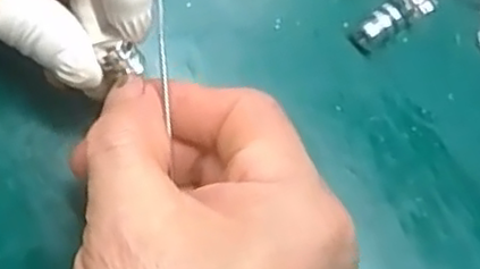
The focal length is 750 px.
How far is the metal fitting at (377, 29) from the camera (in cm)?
29.0
